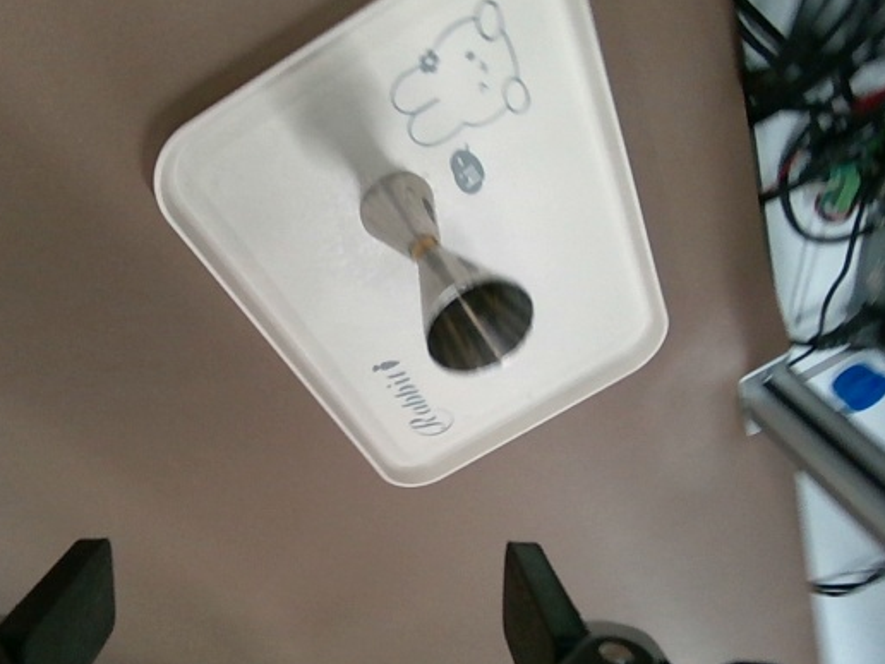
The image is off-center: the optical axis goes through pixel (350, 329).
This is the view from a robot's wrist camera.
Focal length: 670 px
From the gripper camera's point of view, where exactly is the jigger? Please answer with x, y, z in mm using the axes x right, y down, z forward.
(39, -28, 286)
